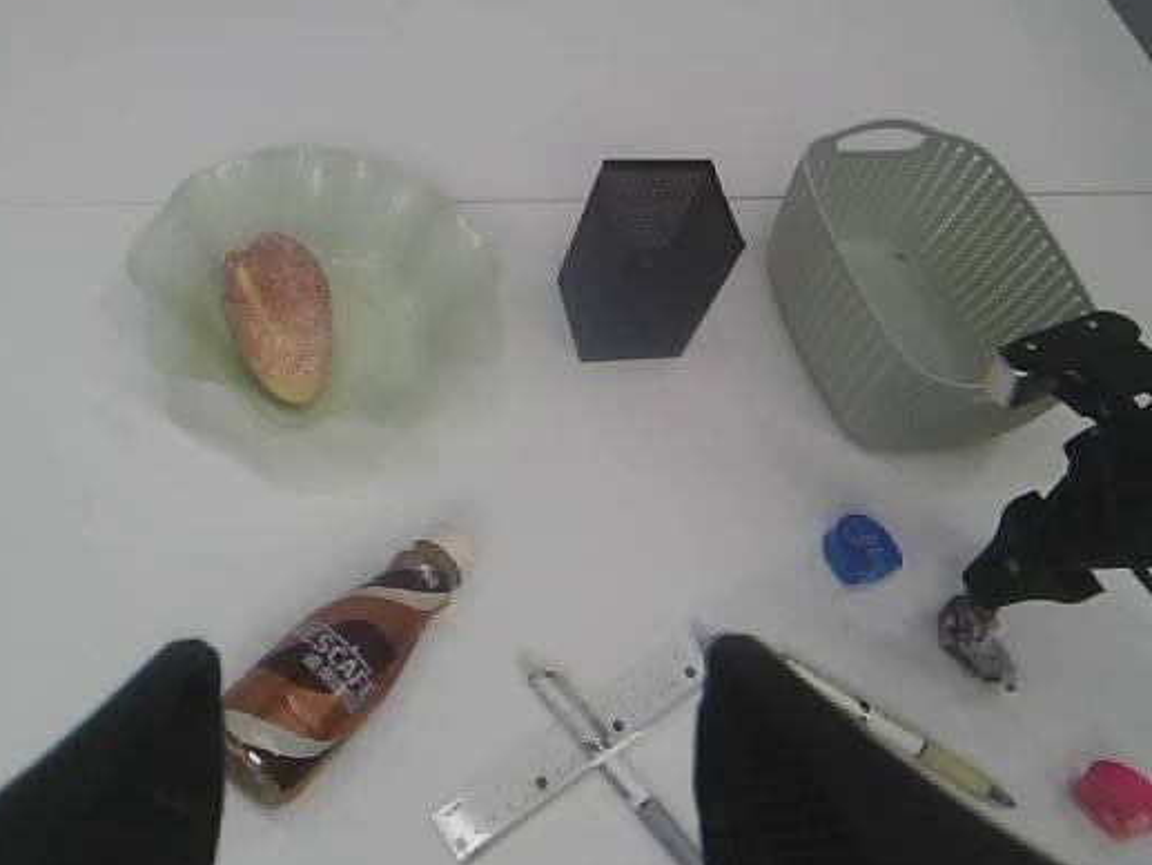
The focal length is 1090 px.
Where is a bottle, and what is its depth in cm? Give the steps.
Location: (297, 707)
Opposite edges: (310, 616), (385, 692)
Size in the image = sqrt((385 - 310)^2 + (692 - 616)^2) = 107 px
Actual size: about 5.1 cm
Distance = focal length * actual size / size in the image = 1090 * 5.1 / 107 = 52.0 cm
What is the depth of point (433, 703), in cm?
56.9
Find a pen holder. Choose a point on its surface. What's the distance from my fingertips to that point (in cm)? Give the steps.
Where the fingertips would meet: at (462, 716), depth: about 12.0 cm
Pen holder: at (645, 268), depth: about 63.4 cm
Forward = object depth - fingertip depth = 63.4 - 12.0 = 51.4 cm
Right of the fingertips: about 11.5 cm
Down from the fingertips: about -12.4 cm
Straight-line distance = sqrt(forward^2 + right^2 + down^2) = sqrt(51.4^2 + 11.5^2 + (-12.4)^2) = 54.1 cm
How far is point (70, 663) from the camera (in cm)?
55.1
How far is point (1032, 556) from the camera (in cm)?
55.2
